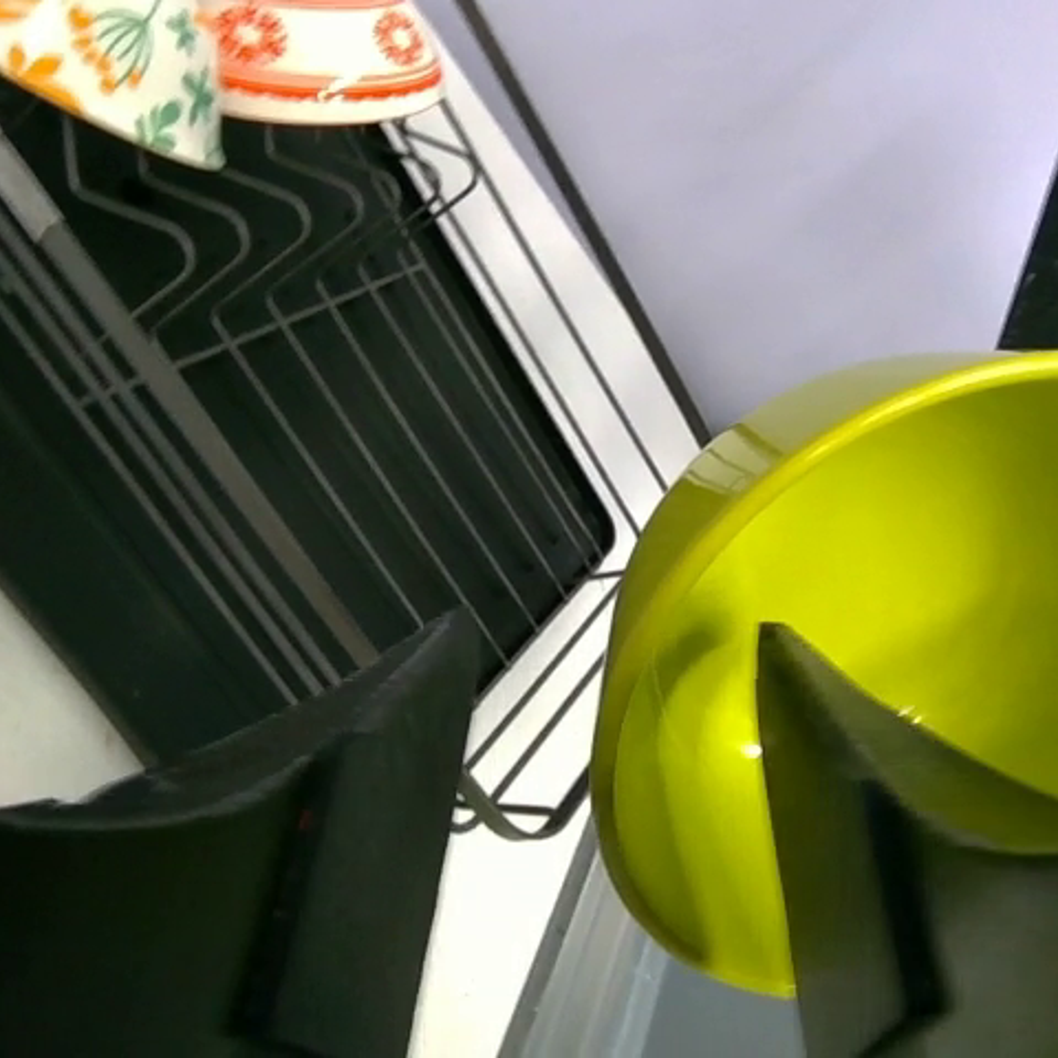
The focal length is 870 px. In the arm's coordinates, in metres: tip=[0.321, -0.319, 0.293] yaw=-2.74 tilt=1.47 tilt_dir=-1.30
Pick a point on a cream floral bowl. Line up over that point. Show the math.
Cream floral bowl: at (126, 65)
Where the gripper would land: (615, 637)
Error right in the image ≈ -0.088 m
Error up in the image ≈ 0.190 m
Image right, in the arm's axes = (cos(yaw), sin(yaw)) = (cos(-2.74), sin(-2.74)) = (-0.920, -0.391)
Image up, in the arm's axes = (-sin(yaw), cos(yaw)) = (0.391, -0.920)
Move = error right * image right + error up * image up = -0.088 * (-0.920, -0.391) + 0.190 * (0.391, -0.920) = (0.155, -0.140) m
Target = tip + move = (0.321, -0.319) + (0.155, -0.140) = (0.476, -0.459) m
Distance to move = sqrt(0.155^2 + (-0.140)^2) = 0.209 m
Lined up already (within 0.02 m)? 0.209 >= 0.02, so no
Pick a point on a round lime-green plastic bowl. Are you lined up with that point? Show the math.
Round lime-green plastic bowl: at (1052, 552)
Where the gripper would land: (615, 637)
Error right in the image ≈ 0.045 m
Error up in the image ≈ 0.014 m
Image right, in the arm's axes = (cos(yaw), sin(yaw)) = (cos(-2.74), sin(-2.74)) = (-0.920, -0.391)
Image up, in the arm's axes = (-sin(yaw), cos(yaw)) = (0.391, -0.920)
Move = error right * image right + error up * image up = 0.045 * (-0.920, -0.391) + 0.014 * (0.391, -0.920) = (-0.036, -0.030) m
Target = tip + move = (0.321, -0.319) + (-0.036, -0.030) = (0.285, -0.349) m
Distance to move = sqrt((-0.036)^2 + (-0.030)^2) = 0.047 m
Lined up (within 0.02 m)? 0.047 >= 0.02, so no
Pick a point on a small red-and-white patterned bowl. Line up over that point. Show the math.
Small red-and-white patterned bowl: at (303, 60)
Where the gripper would land: (615, 637)
Error right in the image ≈ -0.041 m
Error up in the image ≈ 0.256 m
Image right, in the arm's axes = (cos(yaw), sin(yaw)) = (cos(-2.74), sin(-2.74)) = (-0.920, -0.391)
Image up, in the arm's axes = (-sin(yaw), cos(yaw)) = (0.391, -0.920)
Move = error right * image right + error up * image up = -0.041 * (-0.920, -0.391) + 0.256 * (0.391, -0.920) = (0.138, -0.219) m
Target = tip + move = (0.321, -0.319) + (0.138, -0.219) = (0.459, -0.538) m
Distance to move = sqrt(0.138^2 + (-0.219)^2) = 0.259 m
Lined up already (within 0.02 m)? 0.259 >= 0.02, so no
